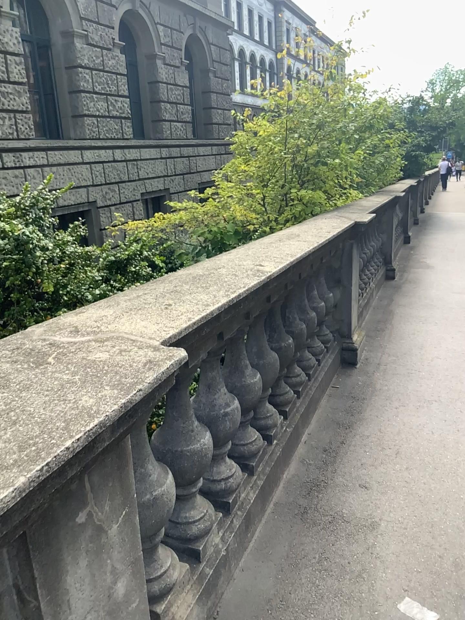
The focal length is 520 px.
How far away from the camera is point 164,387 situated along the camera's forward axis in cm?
98

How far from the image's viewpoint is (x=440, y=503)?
2205mm

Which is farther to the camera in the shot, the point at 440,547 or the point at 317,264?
the point at 317,264

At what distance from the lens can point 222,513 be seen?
1.82 metres

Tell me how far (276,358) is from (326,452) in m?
0.58

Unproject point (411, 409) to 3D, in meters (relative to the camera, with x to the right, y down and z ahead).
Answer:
(1.07, 0.63, 3.06)

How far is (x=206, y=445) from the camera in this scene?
1608mm

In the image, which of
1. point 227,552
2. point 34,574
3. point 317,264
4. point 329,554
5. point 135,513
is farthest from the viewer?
point 317,264

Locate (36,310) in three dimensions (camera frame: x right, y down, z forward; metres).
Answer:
(-0.84, 0.03, 2.23)

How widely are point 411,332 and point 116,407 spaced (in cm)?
415

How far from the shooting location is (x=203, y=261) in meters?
1.89

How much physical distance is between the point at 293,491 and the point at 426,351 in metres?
2.22

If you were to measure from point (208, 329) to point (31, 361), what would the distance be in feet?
2.20

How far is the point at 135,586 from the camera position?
3.68 ft

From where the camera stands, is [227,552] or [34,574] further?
[227,552]

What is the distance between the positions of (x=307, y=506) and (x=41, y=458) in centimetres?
179

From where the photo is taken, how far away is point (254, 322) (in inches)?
86.2

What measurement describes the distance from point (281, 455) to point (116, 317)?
1.44 m

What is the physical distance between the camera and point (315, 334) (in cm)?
322

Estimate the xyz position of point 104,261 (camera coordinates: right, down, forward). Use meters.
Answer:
(-0.70, -0.23, 2.85)

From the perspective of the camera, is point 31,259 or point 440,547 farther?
point 31,259

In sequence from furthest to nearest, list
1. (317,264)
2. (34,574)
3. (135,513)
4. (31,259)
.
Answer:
(317,264) > (31,259) > (135,513) > (34,574)

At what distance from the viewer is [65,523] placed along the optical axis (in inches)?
34.1
